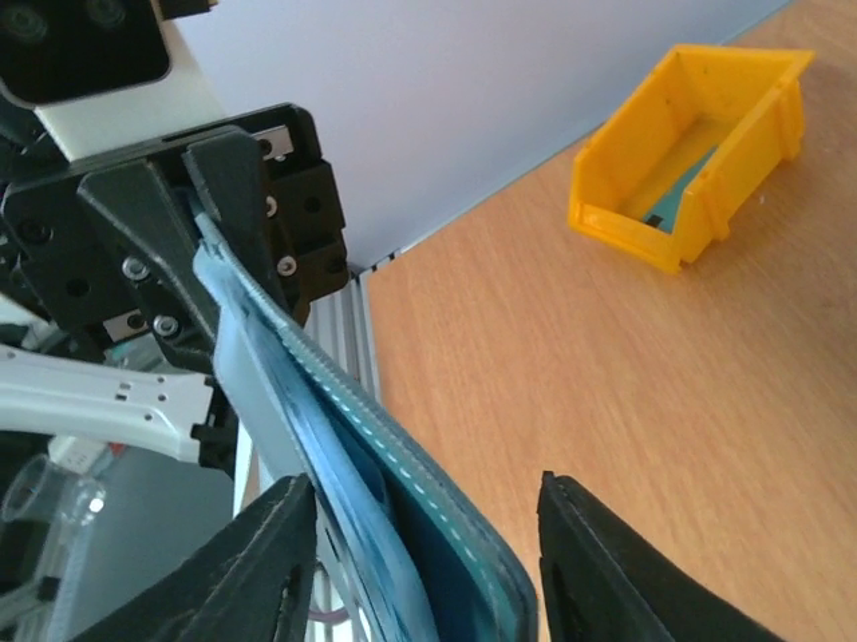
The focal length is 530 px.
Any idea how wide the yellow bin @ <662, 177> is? 13.1 centimetres
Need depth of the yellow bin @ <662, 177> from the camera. 49.3 centimetres
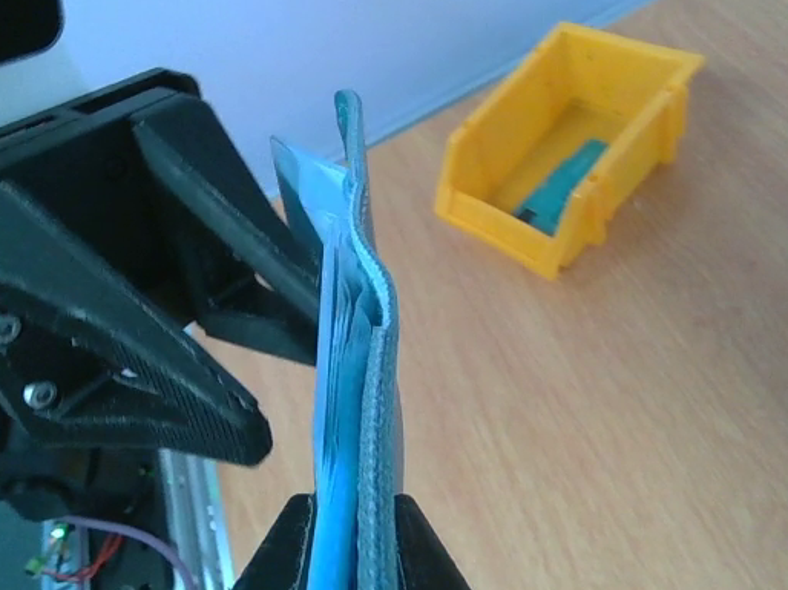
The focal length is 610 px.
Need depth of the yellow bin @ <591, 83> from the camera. 49.7 centimetres
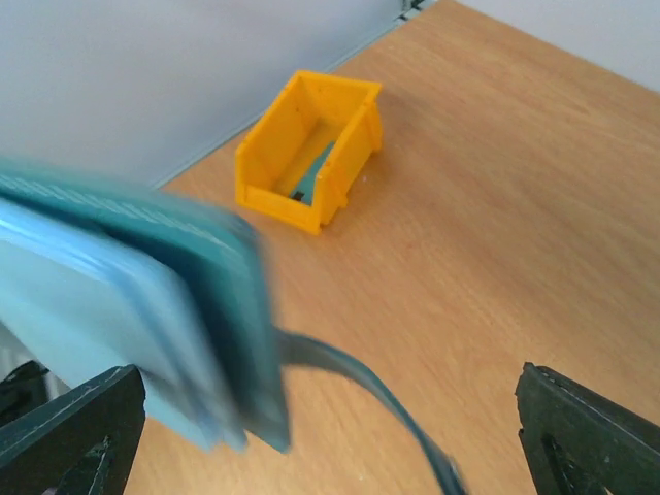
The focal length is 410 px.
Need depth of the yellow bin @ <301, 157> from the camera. 53.3 centimetres
